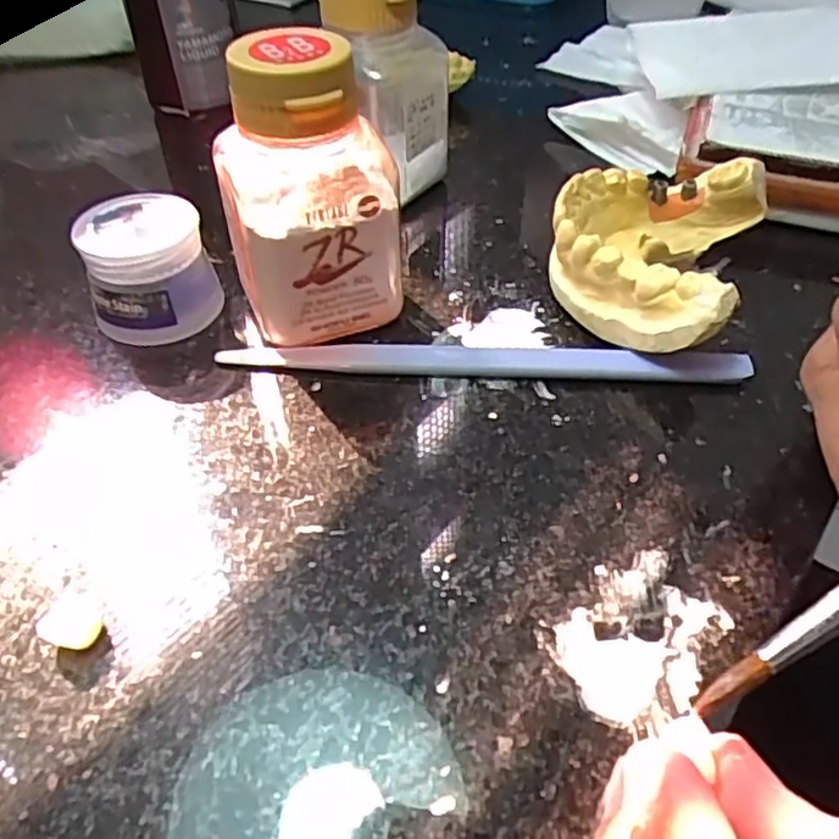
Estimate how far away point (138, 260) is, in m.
0.189
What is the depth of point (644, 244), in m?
0.190
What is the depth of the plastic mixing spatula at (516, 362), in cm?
19.3
